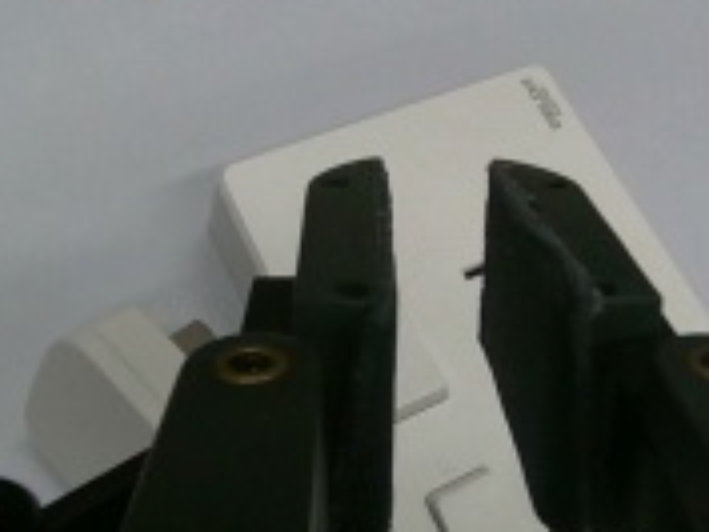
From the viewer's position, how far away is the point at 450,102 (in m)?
0.196

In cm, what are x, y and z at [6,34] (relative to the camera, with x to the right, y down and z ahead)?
(-8.5, -5.7, 21.3)

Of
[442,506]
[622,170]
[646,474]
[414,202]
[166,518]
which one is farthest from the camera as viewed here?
[622,170]

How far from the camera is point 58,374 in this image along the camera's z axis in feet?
0.508

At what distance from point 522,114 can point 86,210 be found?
0.334ft

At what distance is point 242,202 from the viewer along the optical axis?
0.178 metres

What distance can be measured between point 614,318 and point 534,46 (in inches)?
6.83

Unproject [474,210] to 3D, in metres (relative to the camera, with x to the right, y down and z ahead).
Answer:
(0.026, -0.012, 0.185)

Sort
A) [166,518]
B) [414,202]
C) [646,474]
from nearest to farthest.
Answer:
[166,518], [646,474], [414,202]

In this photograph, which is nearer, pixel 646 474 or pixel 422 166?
pixel 646 474

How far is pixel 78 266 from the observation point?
0.192 m

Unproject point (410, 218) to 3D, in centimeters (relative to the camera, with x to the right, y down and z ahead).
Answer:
(1.2, -1.0, 18.1)

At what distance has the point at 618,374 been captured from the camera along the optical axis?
0.082 meters

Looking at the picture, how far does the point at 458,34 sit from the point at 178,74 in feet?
0.253

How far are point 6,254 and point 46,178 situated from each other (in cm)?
2.0

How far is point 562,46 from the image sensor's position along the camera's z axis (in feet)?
0.790

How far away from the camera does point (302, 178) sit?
0.183 meters

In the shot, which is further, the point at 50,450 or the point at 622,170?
the point at 622,170

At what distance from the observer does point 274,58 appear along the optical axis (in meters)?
0.224

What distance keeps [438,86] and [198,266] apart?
0.265 ft

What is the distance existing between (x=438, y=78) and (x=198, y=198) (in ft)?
0.239

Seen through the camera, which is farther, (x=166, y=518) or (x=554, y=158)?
(x=554, y=158)

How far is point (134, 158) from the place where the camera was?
20.6 cm
